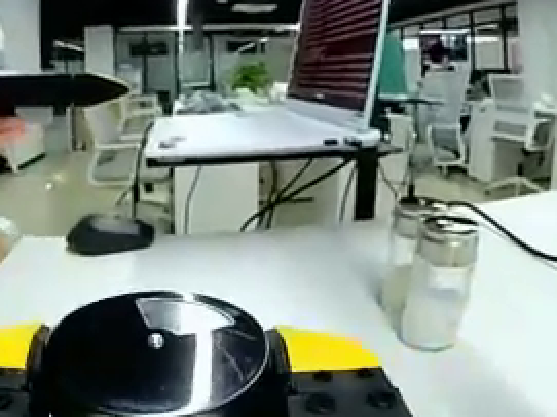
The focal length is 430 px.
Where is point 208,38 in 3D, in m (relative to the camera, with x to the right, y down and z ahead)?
(-0.777, -2.006, 4.785)

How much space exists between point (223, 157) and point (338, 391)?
0.383 m

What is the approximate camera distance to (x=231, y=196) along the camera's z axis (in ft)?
6.508

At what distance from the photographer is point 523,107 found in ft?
10.361

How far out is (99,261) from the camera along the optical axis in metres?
0.420

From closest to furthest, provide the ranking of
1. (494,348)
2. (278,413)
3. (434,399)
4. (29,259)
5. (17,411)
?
(17,411) < (278,413) < (434,399) < (494,348) < (29,259)

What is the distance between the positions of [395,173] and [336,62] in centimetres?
165.7

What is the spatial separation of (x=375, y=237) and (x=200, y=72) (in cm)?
474.8

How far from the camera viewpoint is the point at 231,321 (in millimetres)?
108

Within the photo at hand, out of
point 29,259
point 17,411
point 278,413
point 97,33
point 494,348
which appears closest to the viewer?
point 17,411

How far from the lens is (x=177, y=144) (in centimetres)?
45.9

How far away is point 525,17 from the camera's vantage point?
4279 millimetres

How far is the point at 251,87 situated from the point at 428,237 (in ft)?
9.440

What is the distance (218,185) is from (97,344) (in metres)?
1.889

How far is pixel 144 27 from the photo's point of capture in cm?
469.9

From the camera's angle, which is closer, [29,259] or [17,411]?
[17,411]

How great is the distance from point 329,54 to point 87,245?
1.366 feet

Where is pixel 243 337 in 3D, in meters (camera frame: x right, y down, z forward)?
(-0.007, 0.031, 0.102)

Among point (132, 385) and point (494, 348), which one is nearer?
point (132, 385)

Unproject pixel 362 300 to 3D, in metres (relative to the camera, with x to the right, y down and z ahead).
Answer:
(0.077, 0.082, 0.373)

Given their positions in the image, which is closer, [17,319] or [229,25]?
[17,319]

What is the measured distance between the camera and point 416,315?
29.3cm

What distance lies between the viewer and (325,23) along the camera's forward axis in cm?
62.7
